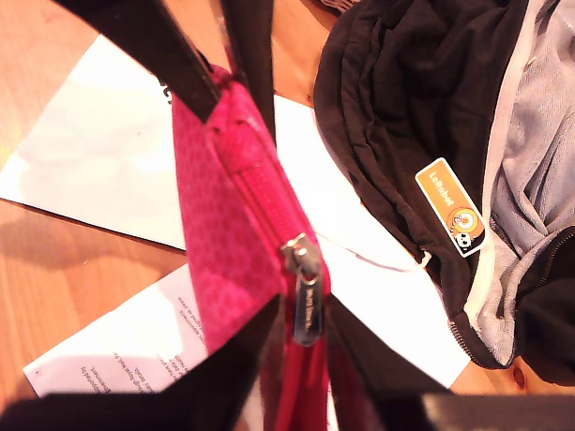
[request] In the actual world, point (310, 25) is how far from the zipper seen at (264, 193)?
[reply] 50.8 cm
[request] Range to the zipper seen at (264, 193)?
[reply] 10.3 cm
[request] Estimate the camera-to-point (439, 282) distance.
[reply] 39.4 cm
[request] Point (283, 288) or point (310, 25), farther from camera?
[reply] point (310, 25)
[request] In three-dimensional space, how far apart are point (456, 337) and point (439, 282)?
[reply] 5.1 cm
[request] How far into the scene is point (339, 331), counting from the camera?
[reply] 10.4 cm
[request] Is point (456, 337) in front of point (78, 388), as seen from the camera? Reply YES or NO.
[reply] NO
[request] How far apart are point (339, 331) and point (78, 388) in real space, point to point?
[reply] 24.5 cm
